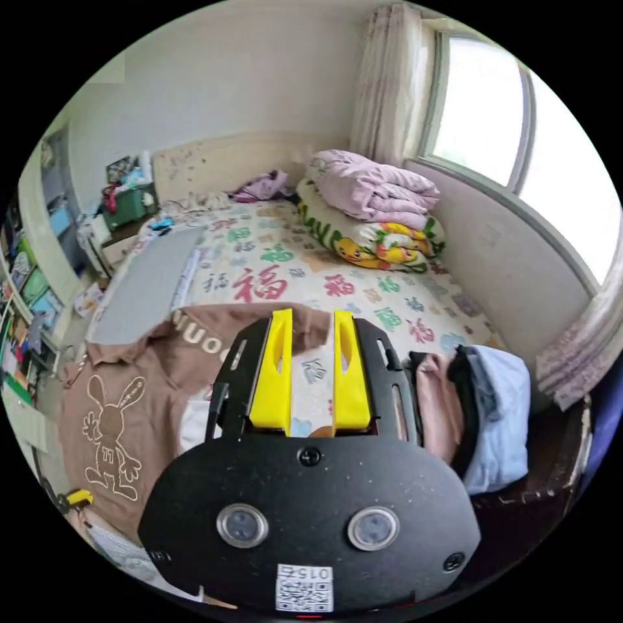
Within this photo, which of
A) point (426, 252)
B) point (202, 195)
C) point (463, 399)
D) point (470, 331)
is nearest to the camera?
point (463, 399)

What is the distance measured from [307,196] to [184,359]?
1.409m

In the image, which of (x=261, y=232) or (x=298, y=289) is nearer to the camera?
(x=298, y=289)

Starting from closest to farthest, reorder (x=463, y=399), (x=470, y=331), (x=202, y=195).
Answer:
1. (x=463, y=399)
2. (x=470, y=331)
3. (x=202, y=195)

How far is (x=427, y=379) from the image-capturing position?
1.443ft

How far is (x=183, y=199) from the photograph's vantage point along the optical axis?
1.388 metres

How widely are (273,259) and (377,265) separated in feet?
1.838

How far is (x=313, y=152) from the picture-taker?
5.296ft

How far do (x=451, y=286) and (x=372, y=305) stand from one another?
673 millimetres

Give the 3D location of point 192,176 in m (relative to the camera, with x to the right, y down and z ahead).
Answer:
(-1.272, -1.494, 1.394)

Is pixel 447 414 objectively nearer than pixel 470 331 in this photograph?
Yes

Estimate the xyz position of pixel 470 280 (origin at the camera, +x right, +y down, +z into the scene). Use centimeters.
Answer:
(103.4, -22.4, 90.7)

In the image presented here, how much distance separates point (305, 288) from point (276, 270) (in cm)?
18.5

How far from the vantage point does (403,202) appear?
2.523 ft

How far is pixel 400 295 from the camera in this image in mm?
842

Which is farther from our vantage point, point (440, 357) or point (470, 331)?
point (470, 331)

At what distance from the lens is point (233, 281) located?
31.00 inches

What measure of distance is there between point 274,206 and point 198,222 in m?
0.686

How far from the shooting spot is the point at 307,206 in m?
1.248

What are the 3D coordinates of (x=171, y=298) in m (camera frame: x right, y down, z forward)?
(-0.626, -0.078, 0.685)

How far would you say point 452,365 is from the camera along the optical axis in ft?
1.341

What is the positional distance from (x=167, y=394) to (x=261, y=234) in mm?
1035

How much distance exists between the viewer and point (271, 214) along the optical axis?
1370 mm
